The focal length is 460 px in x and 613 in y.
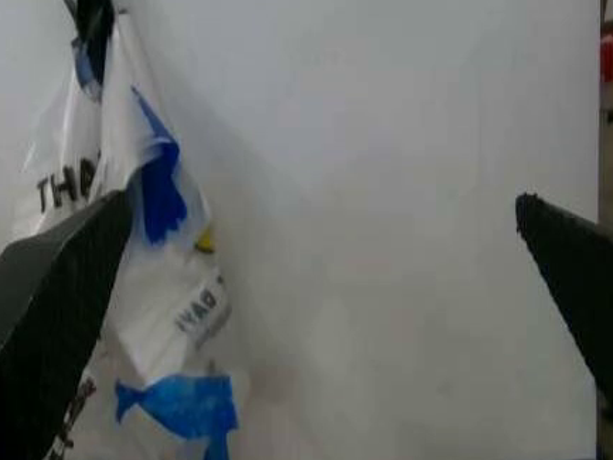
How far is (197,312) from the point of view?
20.21 inches

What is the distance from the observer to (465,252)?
0.54 metres

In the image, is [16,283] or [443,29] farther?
[443,29]

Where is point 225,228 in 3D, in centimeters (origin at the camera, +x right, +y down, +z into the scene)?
(-9.9, -0.1, 55.0)

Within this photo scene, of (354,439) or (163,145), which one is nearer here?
(163,145)

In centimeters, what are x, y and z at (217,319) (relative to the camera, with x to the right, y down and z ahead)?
(-10.6, 7.8, 53.4)

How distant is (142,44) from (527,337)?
516 mm

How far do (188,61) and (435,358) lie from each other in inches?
15.62

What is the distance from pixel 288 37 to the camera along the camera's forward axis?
484 mm

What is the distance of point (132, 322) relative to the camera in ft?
1.55

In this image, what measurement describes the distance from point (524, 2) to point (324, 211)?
0.26 m

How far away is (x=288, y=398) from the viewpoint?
24.10 inches

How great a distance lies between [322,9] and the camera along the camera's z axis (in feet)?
1.56

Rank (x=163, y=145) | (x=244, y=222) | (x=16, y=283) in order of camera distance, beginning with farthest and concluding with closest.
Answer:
(x=244, y=222) → (x=163, y=145) → (x=16, y=283)

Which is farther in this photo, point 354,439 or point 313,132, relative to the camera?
point 354,439

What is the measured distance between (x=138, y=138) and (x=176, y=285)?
0.459 feet

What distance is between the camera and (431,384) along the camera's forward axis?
59.4cm

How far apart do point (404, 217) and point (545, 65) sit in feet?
0.61

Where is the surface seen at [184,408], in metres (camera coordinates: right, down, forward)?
(-0.120, 0.130, 0.446)

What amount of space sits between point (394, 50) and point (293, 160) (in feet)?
0.46

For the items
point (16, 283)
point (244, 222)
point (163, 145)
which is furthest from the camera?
point (244, 222)

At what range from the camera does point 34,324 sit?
7.5 cm

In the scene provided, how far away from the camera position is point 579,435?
60.4 cm
